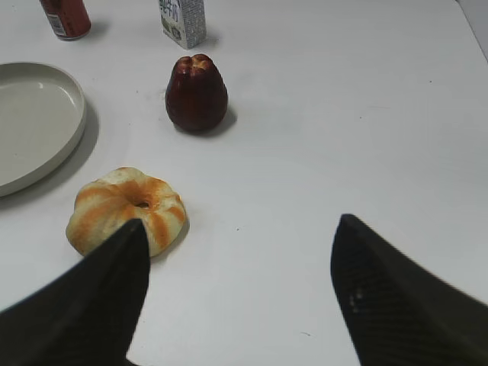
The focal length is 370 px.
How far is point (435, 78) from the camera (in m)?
0.492
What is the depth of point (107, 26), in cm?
60.1
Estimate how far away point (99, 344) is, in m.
0.080
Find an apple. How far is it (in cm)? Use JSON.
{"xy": [197, 98], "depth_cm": 40.9}
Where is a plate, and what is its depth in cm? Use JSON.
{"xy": [43, 104], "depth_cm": 47.1}
